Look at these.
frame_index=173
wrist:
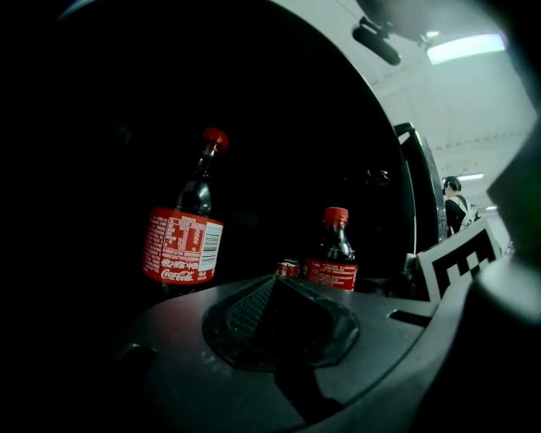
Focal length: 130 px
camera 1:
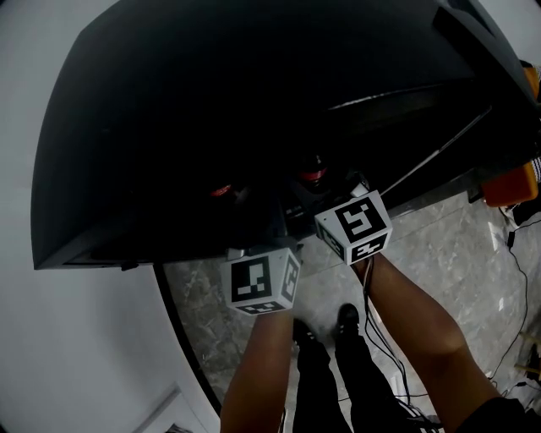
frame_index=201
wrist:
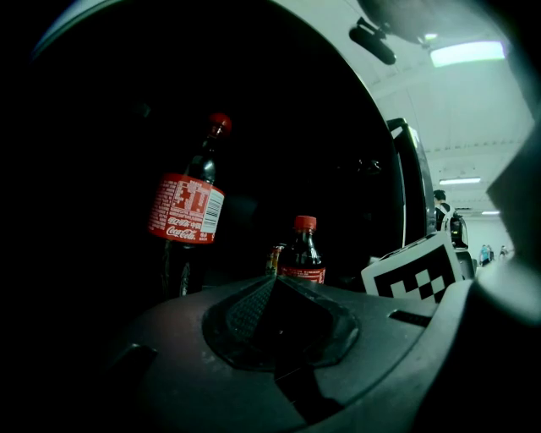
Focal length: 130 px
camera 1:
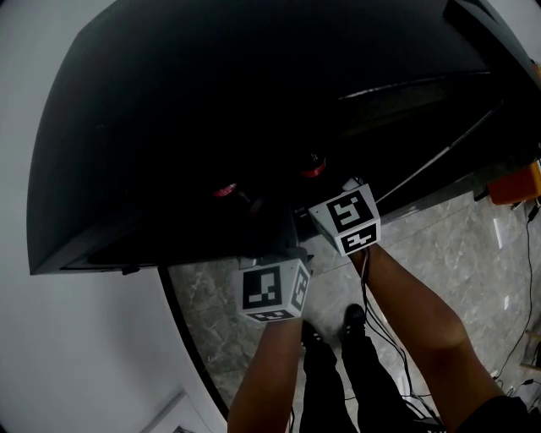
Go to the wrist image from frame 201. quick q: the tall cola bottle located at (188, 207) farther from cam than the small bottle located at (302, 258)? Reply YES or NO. NO
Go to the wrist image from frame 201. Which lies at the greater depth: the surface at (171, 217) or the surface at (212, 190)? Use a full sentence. Comparing how far the surface at (171, 217) and the surface at (212, 190) are from the camera, the farther is the surface at (212, 190).
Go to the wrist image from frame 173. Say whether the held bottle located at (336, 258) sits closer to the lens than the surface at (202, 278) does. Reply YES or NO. NO
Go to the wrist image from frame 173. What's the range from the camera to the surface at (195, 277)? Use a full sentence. Measured from the camera, the surface at (195, 277) is 3.0 inches away.
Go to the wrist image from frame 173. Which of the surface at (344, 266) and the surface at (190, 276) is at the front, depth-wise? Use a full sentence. Of the surface at (344, 266) and the surface at (190, 276), the lower depth value goes to the surface at (190, 276).
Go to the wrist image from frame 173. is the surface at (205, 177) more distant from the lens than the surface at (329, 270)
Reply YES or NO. NO
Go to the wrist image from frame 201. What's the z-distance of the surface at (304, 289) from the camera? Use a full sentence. The surface at (304, 289) is at a depth of 3.2 inches.
